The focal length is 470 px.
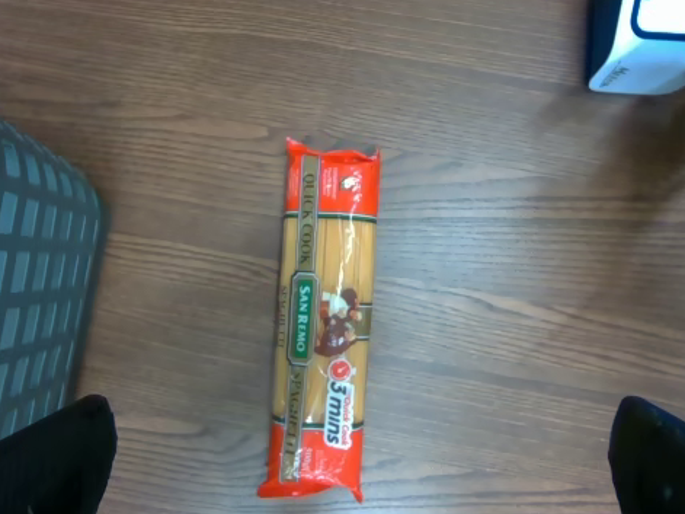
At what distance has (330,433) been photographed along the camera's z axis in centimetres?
40.3

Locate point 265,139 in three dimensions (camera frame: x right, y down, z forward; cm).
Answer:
(-7.3, -11.2, 45.2)

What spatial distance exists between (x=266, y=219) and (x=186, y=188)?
82 mm

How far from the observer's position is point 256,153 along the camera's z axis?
45.2 cm

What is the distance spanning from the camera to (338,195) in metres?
0.418

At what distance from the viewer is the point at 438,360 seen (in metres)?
0.441

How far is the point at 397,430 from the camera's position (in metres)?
0.438

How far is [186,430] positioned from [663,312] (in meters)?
0.465

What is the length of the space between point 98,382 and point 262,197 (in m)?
0.231

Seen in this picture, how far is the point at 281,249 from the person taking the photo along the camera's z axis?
44.7 centimetres

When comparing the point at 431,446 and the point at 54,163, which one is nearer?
the point at 54,163

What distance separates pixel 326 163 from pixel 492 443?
301 millimetres

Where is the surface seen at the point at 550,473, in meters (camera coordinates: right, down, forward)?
(0.195, 0.203, 0.435)

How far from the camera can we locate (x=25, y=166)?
29.9 cm

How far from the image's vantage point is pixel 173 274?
0.448m

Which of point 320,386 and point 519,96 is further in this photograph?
point 519,96

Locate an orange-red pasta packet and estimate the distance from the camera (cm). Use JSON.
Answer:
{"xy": [323, 342], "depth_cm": 40.7}

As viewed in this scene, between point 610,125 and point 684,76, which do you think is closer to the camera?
point 684,76

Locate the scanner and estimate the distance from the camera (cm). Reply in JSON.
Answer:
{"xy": [645, 45], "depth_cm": 38.5}
